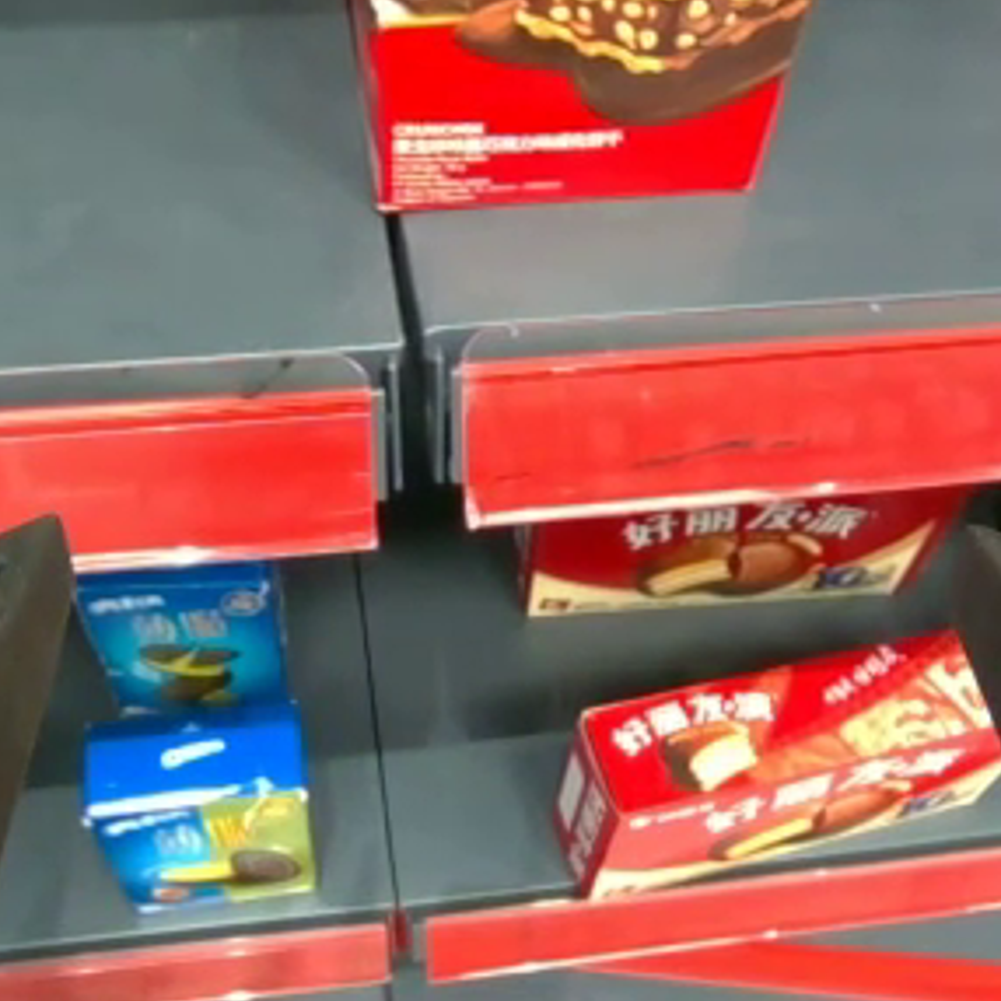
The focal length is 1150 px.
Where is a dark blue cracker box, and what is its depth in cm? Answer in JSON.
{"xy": [197, 782], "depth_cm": 53.1}
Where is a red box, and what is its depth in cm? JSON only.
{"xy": [747, 768], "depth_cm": 57.1}
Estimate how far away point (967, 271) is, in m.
0.282
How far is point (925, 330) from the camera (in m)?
0.280
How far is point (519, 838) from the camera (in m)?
0.665
